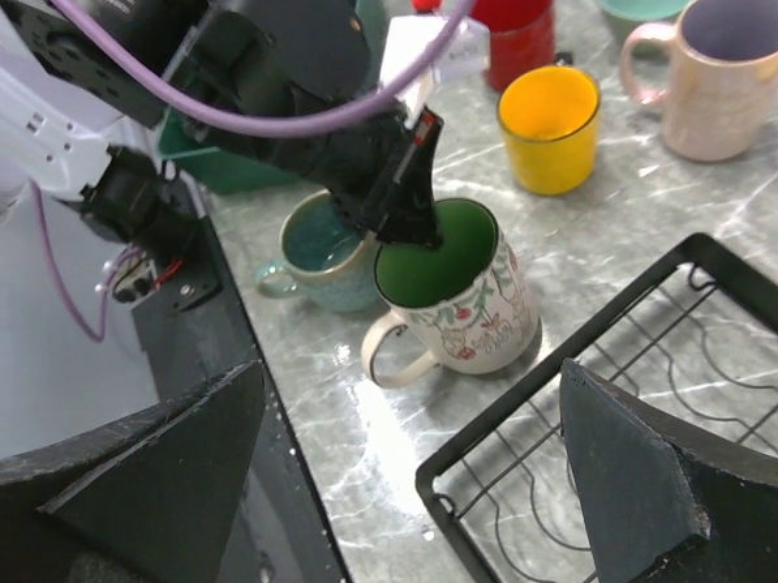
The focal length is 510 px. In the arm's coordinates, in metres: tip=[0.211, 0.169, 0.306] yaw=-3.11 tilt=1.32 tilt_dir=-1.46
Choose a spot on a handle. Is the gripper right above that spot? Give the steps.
Handle: pixel (389, 322)
Going straight down, the gripper lands at: (527, 483)
Offset right in the image ~ -0.084 m
Offset up in the image ~ 0.108 m
Image right, in the arm's axes = (cos(yaw), sin(yaw)) = (cos(-3.11), sin(-3.11)) = (-1.000, -0.032)
Image up, in the arm's axes = (-sin(yaw), cos(yaw)) = (0.032, -1.000)
Move = offset right * image right + offset up * image up = -0.084 * (-1.000, -0.032) + 0.108 * (0.032, -1.000) = (0.087, -0.105) m
New position = tip + move = (0.211, 0.169) + (0.087, -0.105) = (0.298, 0.064) m
Distance to move = sqrt(0.087**2 + (-0.105)**2) = 0.136 m
Lined up (within 0.02 m)? 0.136 >= 0.02, so no
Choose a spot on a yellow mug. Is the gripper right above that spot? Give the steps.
Yellow mug: pixel (549, 107)
Going straight down, the gripper lands at: (527, 483)
Offset right in the image ~ 0.053 m
Offset up in the image ~ 0.334 m
Image right, in the arm's axes = (cos(yaw), sin(yaw)) = (cos(-3.11), sin(-3.11)) = (-1.000, -0.032)
Image up, in the arm's axes = (-sin(yaw), cos(yaw)) = (0.032, -1.000)
Move = offset right * image right + offset up * image up = 0.053 * (-1.000, -0.032) + 0.334 * (0.032, -1.000) = (-0.042, -0.336) m
New position = tip + move = (0.211, 0.169) + (-0.042, -0.336) = (0.169, -0.167) m
Distance to move = sqrt((-0.042)**2 + (-0.336)**2) = 0.339 m
Lined up (within 0.02 m)? 0.339 >= 0.02, so no
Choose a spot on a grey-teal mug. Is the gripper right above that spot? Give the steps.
Grey-teal mug: pixel (343, 287)
Going straight down, the gripper lands at: (527, 483)
Offset right in the image ~ -0.143 m
Offset up in the image ~ 0.164 m
Image right, in the arm's axes = (cos(yaw), sin(yaw)) = (cos(-3.11), sin(-3.11)) = (-1.000, -0.032)
Image up, in the arm's axes = (-sin(yaw), cos(yaw)) = (0.032, -1.000)
Move = offset right * image right + offset up * image up = -0.143 * (-1.000, -0.032) + 0.164 * (0.032, -1.000) = (0.148, -0.159) m
New position = tip + move = (0.211, 0.169) + (0.148, -0.159) = (0.359, 0.010) m
Distance to move = sqrt(0.148**2 + (-0.159)**2) = 0.217 m
Lined up (within 0.02 m)? 0.217 >= 0.02, so no
